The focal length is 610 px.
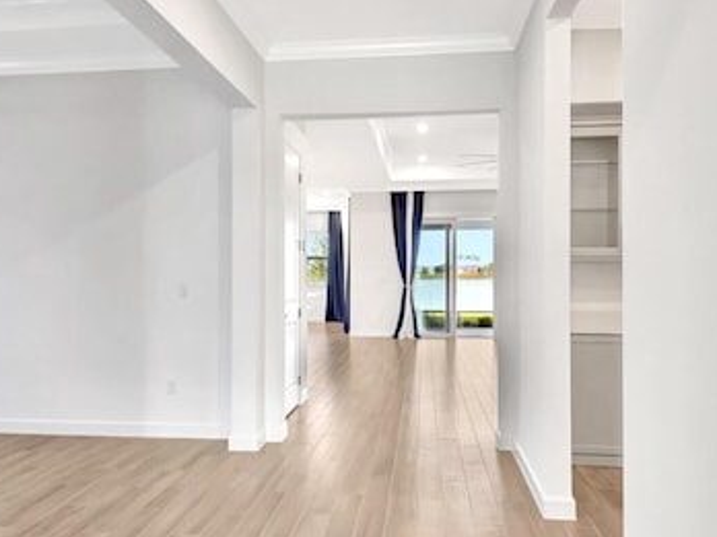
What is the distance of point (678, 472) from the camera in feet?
4.84

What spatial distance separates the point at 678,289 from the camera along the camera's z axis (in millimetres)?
1478

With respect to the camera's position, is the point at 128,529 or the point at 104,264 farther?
the point at 104,264

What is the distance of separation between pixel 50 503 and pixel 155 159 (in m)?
2.45

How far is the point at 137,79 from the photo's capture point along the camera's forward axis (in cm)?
458

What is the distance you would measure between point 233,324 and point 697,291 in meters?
3.32

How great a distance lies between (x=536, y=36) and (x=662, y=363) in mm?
2423

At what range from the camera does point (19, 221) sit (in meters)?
4.67

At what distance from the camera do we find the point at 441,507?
320 cm

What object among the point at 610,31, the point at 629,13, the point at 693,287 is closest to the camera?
the point at 693,287

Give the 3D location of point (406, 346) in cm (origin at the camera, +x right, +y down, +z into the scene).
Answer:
(80, 128, 1000)

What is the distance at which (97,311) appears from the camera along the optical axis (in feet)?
15.2

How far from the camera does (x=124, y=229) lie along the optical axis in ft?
15.1

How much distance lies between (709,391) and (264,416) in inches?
139

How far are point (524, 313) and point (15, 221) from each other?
3.82m

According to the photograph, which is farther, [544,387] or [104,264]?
[104,264]

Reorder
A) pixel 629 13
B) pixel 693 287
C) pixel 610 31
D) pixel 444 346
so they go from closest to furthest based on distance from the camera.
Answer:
1. pixel 693 287
2. pixel 629 13
3. pixel 610 31
4. pixel 444 346

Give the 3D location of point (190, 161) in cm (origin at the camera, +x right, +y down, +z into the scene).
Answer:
(-126, -81, 456)

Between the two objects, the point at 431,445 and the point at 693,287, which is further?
the point at 431,445

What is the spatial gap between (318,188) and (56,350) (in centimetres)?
670

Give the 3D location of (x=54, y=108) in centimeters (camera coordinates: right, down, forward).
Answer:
(-232, -123, 464)

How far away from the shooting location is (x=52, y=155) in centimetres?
465

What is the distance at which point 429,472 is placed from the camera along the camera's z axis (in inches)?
147
